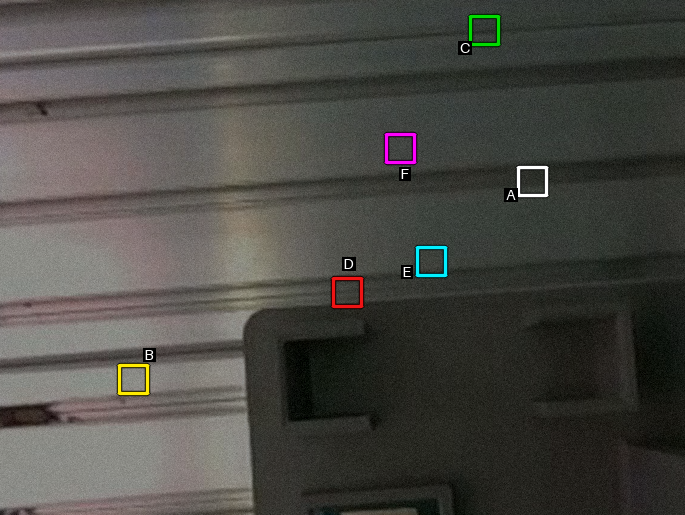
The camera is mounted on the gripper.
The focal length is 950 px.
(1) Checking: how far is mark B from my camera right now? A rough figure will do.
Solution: approximately 38 centimetres
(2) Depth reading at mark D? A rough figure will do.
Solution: approximately 38 centimetres
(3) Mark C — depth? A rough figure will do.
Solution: approximately 38 centimetres
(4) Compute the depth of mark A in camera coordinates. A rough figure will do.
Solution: approximately 38 centimetres
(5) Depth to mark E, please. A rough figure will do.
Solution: approximately 37 centimetres
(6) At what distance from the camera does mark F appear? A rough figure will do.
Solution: approximately 38 centimetres
